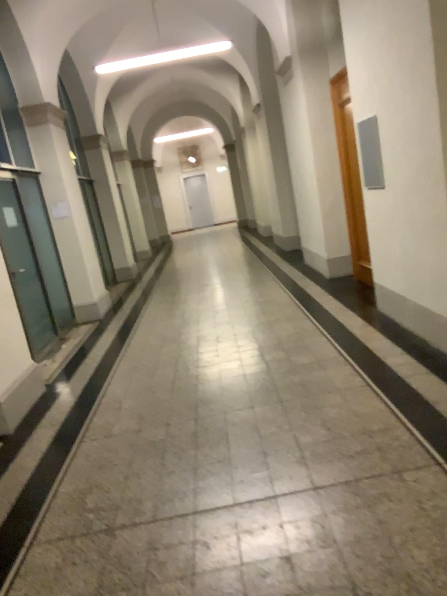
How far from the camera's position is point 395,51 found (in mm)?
3439

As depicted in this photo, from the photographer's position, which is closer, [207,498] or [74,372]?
[207,498]

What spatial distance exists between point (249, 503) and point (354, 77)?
3.74 m

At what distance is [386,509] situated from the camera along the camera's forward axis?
2.13 m

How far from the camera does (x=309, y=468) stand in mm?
2533

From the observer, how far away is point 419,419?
9.14 ft

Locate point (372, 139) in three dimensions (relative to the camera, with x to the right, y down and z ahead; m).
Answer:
(1.29, -1.31, 4.20)

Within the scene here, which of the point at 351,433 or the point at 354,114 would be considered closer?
the point at 351,433

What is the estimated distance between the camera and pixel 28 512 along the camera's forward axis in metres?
2.65

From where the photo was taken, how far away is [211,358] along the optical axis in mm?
4469

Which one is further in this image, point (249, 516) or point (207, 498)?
point (207, 498)

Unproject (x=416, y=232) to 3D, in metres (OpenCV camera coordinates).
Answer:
(1.45, -0.44, 3.63)

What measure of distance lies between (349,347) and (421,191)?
54.2 inches

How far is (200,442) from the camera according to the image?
301cm

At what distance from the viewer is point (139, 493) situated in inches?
103

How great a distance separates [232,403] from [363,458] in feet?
3.80

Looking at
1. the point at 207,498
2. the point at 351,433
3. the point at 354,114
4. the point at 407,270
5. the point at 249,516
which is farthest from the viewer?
the point at 354,114

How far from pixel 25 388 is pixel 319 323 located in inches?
109

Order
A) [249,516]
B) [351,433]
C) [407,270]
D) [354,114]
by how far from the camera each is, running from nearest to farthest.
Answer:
[249,516] → [351,433] → [407,270] → [354,114]

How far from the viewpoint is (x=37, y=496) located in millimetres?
2775

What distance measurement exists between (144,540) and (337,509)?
89 cm

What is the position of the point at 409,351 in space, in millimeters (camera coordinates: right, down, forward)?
(1442, 463, 3752)

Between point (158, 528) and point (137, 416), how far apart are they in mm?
1326
